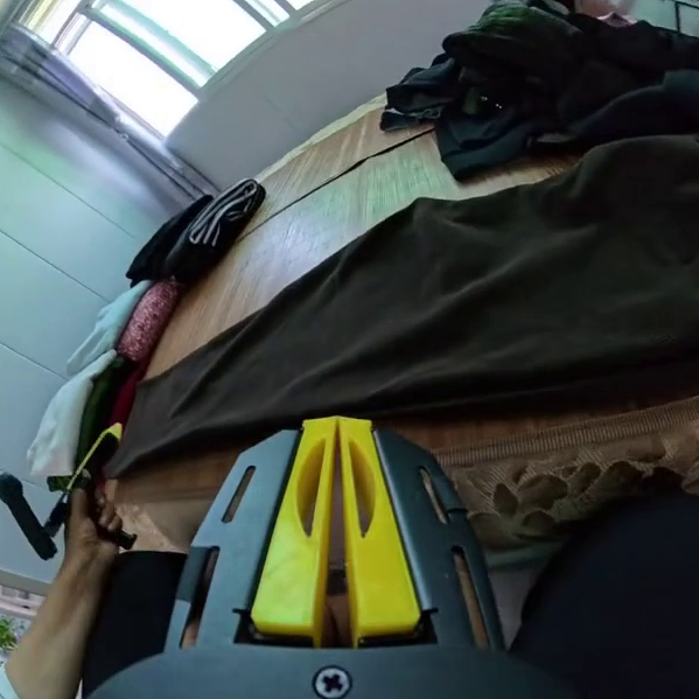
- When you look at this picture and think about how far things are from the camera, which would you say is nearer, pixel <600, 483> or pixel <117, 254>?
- pixel <600, 483>
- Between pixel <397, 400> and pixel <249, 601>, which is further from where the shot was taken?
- pixel <397, 400>
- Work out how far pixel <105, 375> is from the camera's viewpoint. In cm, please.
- 85.4 cm
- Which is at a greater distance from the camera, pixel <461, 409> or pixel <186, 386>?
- pixel <186, 386>
